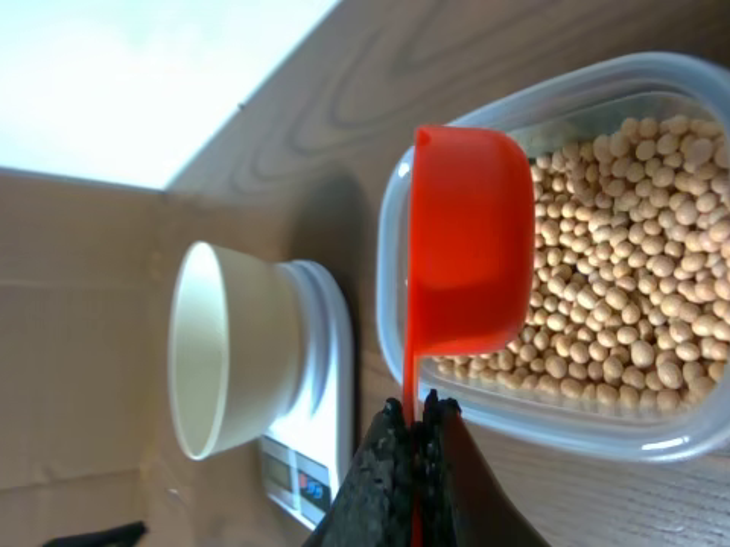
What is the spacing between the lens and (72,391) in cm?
103.6

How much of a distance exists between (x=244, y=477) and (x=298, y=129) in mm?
399

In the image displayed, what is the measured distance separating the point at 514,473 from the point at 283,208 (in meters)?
0.369

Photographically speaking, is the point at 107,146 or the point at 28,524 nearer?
the point at 107,146

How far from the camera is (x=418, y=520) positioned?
0.062 m

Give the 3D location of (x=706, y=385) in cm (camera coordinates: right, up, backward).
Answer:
(9.5, -3.1, -12.9)

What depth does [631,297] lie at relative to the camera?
0.155 m

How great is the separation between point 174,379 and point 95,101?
433 millimetres

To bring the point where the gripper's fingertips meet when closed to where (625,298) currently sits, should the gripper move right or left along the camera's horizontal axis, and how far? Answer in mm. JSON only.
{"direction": "right", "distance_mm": 79}

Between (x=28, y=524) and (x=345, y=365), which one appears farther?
(x=28, y=524)

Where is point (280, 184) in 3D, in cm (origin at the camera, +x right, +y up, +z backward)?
(-9.0, 9.7, -54.6)

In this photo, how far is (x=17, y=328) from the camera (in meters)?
0.996

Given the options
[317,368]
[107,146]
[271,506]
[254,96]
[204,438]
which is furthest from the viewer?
[107,146]

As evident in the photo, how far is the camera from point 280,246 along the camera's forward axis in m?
0.535

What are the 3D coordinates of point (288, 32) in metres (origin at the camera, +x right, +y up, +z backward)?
(-0.077, 0.246, -0.507)

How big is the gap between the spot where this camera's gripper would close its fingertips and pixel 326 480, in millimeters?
313

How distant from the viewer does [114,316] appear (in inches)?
42.59

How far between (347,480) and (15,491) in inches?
46.87

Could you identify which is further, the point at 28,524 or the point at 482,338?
the point at 28,524

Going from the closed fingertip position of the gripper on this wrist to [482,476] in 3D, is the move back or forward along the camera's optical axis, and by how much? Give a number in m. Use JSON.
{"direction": "back", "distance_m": 0.029}

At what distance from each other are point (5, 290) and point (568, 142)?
111.4 cm

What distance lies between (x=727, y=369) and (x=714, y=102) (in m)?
0.069

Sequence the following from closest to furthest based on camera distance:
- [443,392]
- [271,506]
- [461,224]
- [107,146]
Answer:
[461,224] < [443,392] < [271,506] < [107,146]

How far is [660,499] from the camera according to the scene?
7.40 inches

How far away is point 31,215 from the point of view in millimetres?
1012

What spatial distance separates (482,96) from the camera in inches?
11.32

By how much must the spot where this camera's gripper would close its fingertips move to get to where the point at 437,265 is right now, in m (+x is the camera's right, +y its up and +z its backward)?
(0.007, 0.036, -0.001)
